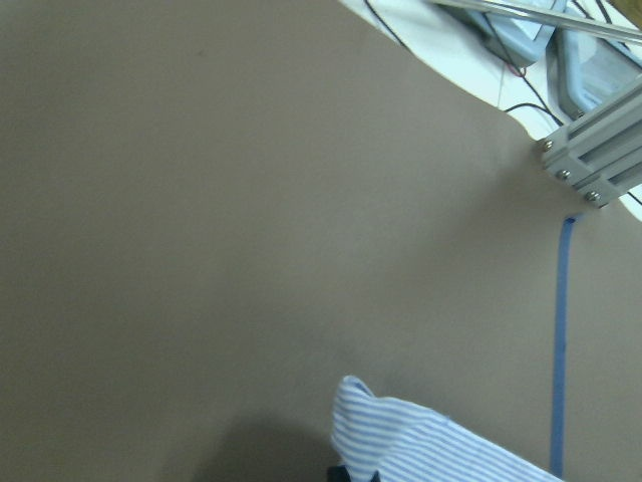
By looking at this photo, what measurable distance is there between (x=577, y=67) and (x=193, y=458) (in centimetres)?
70.4

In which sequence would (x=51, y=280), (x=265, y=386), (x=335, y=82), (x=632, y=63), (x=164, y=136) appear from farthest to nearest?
(x=632, y=63) > (x=335, y=82) > (x=164, y=136) > (x=265, y=386) > (x=51, y=280)

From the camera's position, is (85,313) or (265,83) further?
(265,83)

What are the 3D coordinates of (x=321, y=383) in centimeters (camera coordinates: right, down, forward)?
(0.0, 6.4, 21.4)

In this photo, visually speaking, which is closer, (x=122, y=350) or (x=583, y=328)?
(x=122, y=350)

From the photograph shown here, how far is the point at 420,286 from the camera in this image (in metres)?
0.263

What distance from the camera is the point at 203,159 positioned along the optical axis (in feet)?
0.766

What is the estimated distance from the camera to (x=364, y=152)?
0.940ft

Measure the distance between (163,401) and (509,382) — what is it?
0.188m

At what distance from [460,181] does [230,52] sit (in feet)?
0.554

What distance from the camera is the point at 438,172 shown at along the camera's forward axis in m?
0.310

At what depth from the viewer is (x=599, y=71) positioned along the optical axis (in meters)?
0.685

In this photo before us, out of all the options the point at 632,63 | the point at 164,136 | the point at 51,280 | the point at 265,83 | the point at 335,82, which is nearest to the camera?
the point at 51,280

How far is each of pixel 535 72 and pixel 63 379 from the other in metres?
0.679

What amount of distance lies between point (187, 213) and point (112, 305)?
5.4 cm

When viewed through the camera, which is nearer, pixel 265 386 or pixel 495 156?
pixel 265 386

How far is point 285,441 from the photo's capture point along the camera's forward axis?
19.6 centimetres

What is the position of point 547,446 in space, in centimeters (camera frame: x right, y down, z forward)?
(12.5, 11.2, 25.8)

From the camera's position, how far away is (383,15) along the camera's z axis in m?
0.541

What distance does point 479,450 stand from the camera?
202mm

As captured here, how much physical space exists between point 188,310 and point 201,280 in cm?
1.5

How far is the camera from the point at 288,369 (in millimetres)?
210

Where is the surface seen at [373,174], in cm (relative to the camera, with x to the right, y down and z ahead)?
(3.2, -4.2, 28.2)
